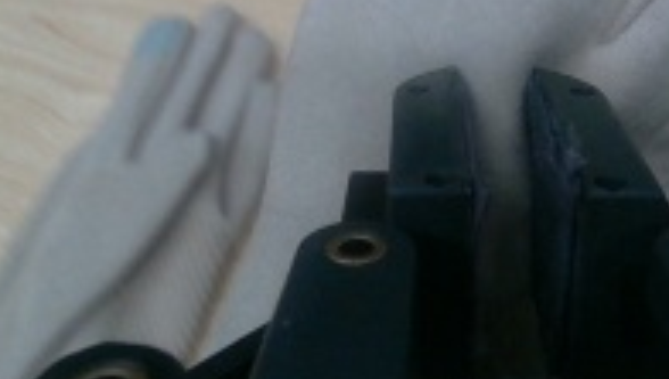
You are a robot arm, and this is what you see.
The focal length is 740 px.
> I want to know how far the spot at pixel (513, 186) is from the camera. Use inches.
About 4 in.
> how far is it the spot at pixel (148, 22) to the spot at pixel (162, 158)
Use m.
It comes to 0.09 m.
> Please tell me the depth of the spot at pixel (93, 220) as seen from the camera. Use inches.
It's about 11 in away.
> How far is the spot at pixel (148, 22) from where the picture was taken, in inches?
It's about 13 in away.
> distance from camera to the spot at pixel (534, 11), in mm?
The spot at pixel (534, 11) sits about 92 mm away.
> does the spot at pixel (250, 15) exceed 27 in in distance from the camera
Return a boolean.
false
